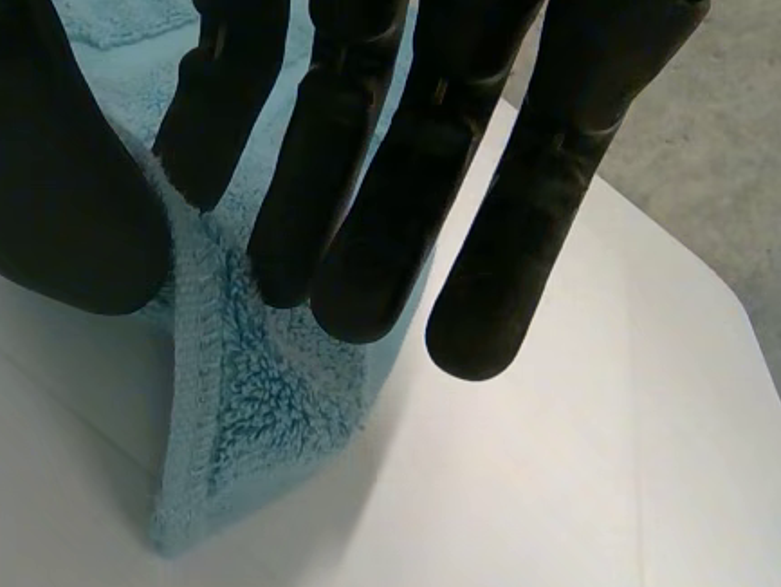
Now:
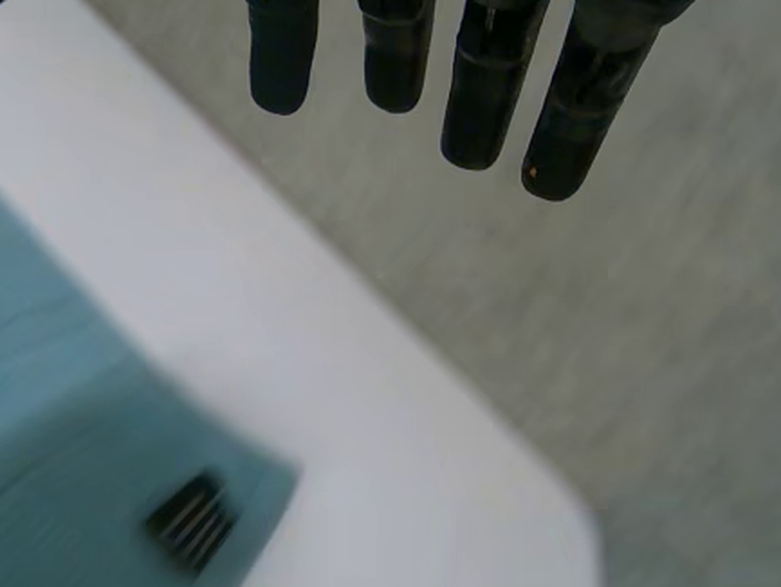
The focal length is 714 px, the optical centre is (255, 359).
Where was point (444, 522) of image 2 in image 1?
[608, 269]
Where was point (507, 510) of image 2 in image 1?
[660, 269]
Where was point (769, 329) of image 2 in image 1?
out of view
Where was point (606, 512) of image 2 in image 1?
[751, 281]
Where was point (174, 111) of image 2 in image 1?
out of view
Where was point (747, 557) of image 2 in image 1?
out of view
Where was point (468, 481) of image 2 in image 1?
[617, 240]
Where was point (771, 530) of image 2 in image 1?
out of view
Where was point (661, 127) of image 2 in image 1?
out of view
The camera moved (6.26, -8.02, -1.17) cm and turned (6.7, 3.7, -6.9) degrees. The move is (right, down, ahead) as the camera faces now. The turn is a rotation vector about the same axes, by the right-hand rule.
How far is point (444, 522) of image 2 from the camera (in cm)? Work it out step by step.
Match in image 1: (608, 269)
Lens distortion: small
With the camera's turn undone = (608, 269) rotated by (-6.7, -3.7, 6.9) degrees = (554, 393)
Parallax in y = 393 - 522 = -129 px
Pixels from centre = 393 - 359 = 34 px
Depth = (focal length × move down - pixels from centre × move ahead) / parallax = (714 × (-8.02) - 34 × (-1.17)) / (-129) = (-5726.28 - (-39.78)) / (-129) = -5686.5 / (-129) = 44.1 cm
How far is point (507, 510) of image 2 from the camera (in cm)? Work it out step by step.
Match in image 1: (660, 269)
Lens distortion: small
With the camera's turn undone = (660, 269) rotated by (-6.7, -3.7, 6.9) degrees = (602, 399)
Parallax in y = 399 - 510 = -111 px
Pixels from centre = 399 - 359 = 40 px
Depth = (focal length × move down - pixels from centre × move ahead) / parallax = (714 × (-8.02) - 40 × (-1.17)) / (-111) = (-5726.28 - (-46.8)) / (-111) = -5679.48 / (-111) = 51.2 cm
